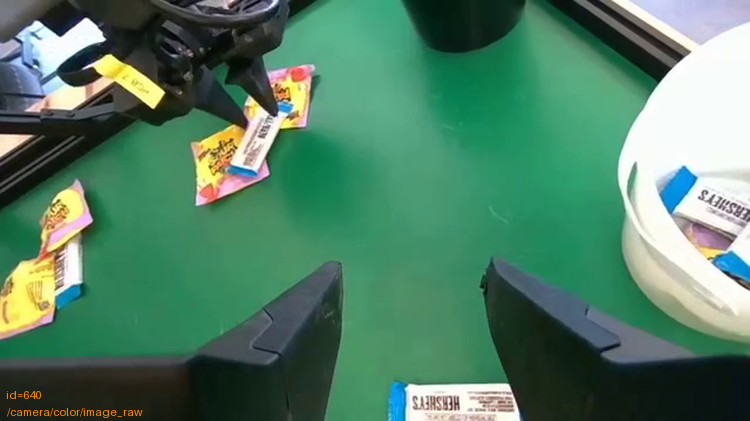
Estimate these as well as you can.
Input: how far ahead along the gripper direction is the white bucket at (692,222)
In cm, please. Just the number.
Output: 12.7
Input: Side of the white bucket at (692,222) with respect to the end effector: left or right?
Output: right
